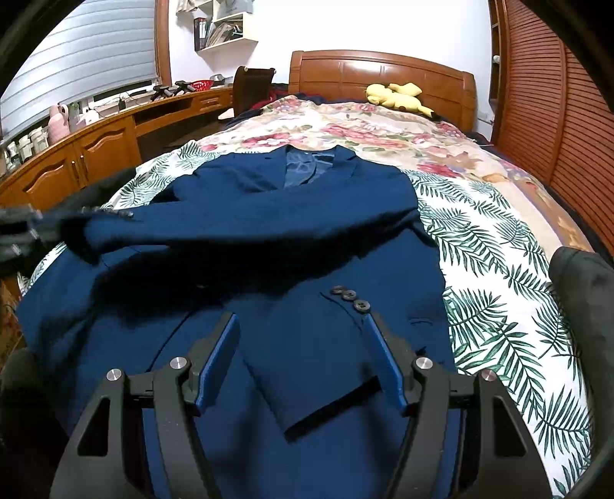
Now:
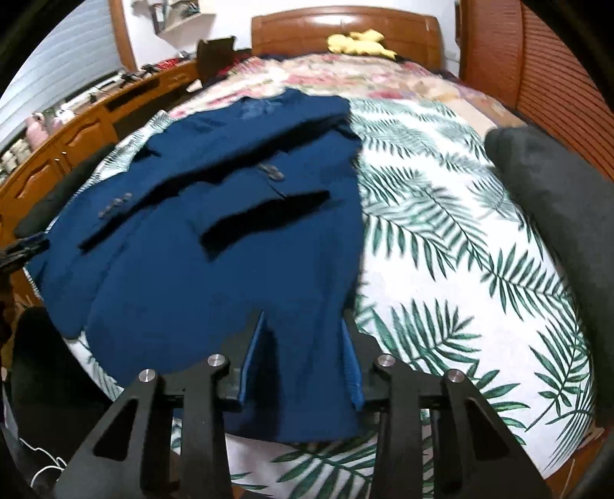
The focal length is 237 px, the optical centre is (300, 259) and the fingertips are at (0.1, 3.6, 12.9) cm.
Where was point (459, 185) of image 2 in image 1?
[526, 315]
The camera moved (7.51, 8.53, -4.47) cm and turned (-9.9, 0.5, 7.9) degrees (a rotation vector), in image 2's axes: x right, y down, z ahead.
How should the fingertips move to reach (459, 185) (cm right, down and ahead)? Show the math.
Same point in image 1: (526, 315)
Lens distortion: too large to triangulate
Depth ≈ 22.6 cm
Right of the camera ≈ 18.9 cm
Down from the camera ≈ -8.8 cm
Offset = (right, down, depth) − fingertips = (18.9, -8.8, 22.6) − (0.1, 3.6, 12.9) = (18.8, -12.4, 9.7) cm
Between the fingers? no
